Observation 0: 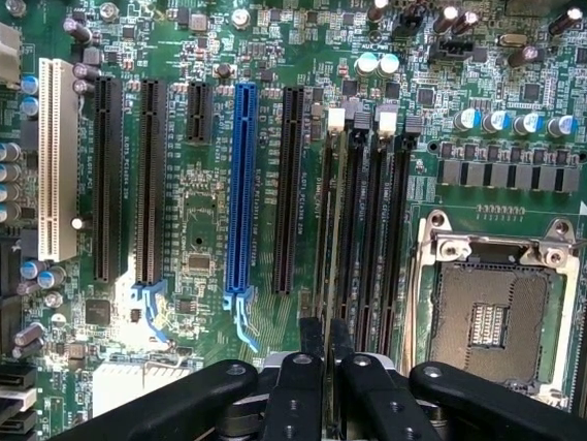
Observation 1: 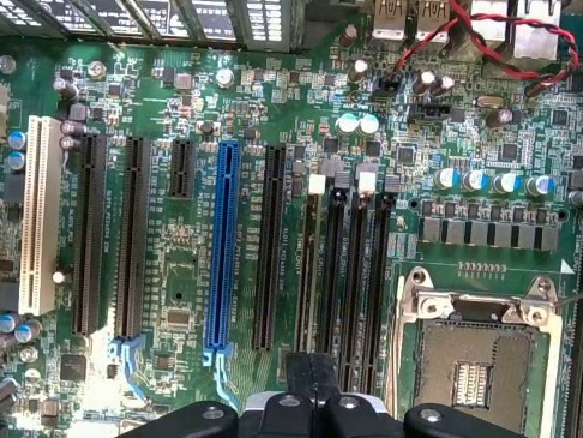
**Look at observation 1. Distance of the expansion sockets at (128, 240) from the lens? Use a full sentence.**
From the lens, the expansion sockets at (128, 240) are about 203 mm away.

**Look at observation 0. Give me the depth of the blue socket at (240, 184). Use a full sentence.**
Measured from the camera, the blue socket at (240, 184) is 174 mm away.

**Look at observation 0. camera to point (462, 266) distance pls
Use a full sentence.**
The depth of point (462, 266) is 183 mm.

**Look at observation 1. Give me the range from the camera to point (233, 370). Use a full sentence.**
In camera coordinates, point (233, 370) has a depth of 213 mm.

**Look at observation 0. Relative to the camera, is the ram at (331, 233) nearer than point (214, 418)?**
No.

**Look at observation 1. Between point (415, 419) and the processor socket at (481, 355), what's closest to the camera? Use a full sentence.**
From the camera's viewpoint, the closer of point (415, 419) and the processor socket at (481, 355) is point (415, 419).

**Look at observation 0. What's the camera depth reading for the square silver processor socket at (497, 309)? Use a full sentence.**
The camera is separated from the square silver processor socket at (497, 309) by 186 mm.

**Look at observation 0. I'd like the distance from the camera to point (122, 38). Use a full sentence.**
From the look of it, point (122, 38) is 176 mm from the camera.

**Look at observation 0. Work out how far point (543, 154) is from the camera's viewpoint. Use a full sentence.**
The distance from the camera to point (543, 154) is 178 mm.

